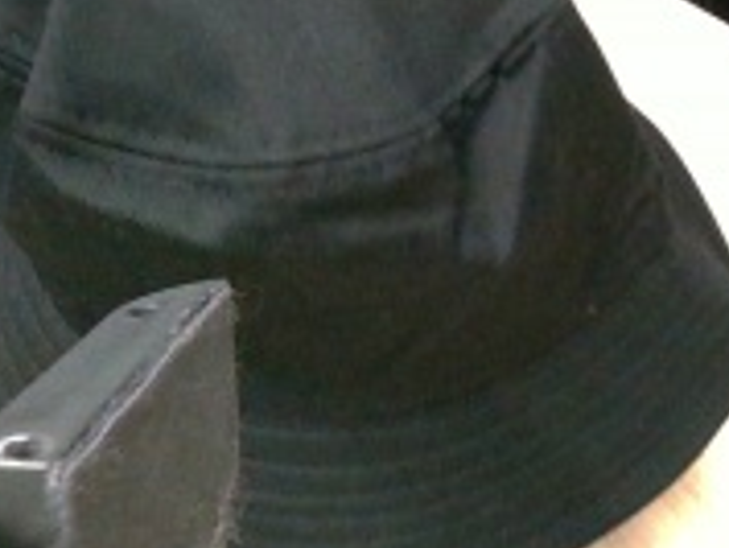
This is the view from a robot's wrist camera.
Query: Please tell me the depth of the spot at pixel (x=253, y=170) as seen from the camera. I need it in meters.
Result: Around 0.195 meters.
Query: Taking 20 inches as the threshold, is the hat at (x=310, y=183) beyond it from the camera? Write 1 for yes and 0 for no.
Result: 0
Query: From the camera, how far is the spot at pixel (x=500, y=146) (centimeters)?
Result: It's about 20.8 centimeters away.
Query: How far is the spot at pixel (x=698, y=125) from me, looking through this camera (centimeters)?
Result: Maybe 48.4 centimeters.
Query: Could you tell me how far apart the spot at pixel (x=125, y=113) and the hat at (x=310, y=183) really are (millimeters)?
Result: Roughly 45 millimeters.
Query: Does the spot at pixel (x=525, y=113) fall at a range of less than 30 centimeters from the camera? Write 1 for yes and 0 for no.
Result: 1
